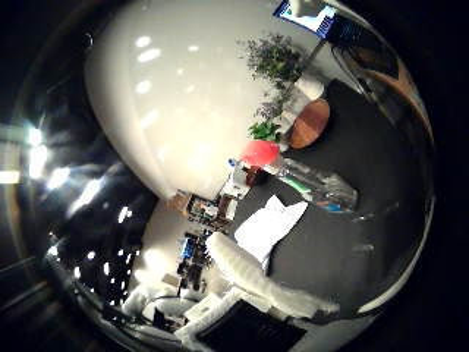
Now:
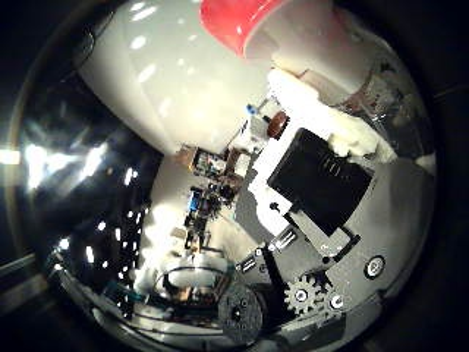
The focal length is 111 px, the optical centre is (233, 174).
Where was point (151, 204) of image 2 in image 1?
[143, 247]
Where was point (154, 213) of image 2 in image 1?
[146, 257]
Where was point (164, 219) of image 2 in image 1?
[156, 265]
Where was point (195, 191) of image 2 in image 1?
[190, 237]
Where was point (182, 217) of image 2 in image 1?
[175, 264]
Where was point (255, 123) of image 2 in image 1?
[237, 174]
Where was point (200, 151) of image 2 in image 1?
[194, 197]
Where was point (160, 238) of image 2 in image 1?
[151, 283]
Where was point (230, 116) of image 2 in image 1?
[220, 167]
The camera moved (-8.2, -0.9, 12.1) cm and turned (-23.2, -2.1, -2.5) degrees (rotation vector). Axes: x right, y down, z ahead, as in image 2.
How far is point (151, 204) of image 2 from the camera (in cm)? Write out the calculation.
Match in image 1: (143, 247)
Lens distortion: too large to triangulate
Depth by eye ≈ 514.9 cm
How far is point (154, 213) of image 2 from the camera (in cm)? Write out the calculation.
Match in image 1: (146, 257)
Lens distortion: too large to triangulate
Depth by eye ≈ 507.2 cm
